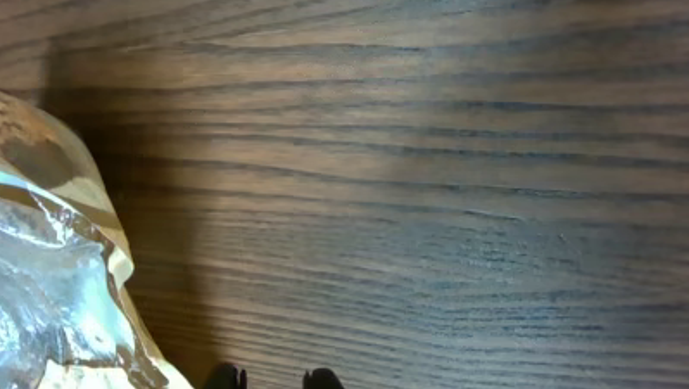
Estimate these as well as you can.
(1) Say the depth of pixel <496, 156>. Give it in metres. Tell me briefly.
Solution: That's 0.144m.
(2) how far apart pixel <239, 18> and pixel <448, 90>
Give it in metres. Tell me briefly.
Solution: They're about 0.058m apart.
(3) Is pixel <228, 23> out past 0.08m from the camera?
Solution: yes
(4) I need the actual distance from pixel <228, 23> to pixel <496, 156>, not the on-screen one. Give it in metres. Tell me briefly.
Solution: approx 0.078m
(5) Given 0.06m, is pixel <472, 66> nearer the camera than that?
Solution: no
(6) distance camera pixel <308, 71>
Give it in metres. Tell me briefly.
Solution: The camera is 0.148m from pixel <308, 71>.
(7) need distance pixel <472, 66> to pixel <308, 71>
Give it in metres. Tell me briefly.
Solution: Straight line: 0.042m.
